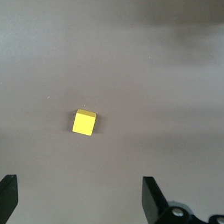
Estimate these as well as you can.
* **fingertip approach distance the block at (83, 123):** 37.2 cm.
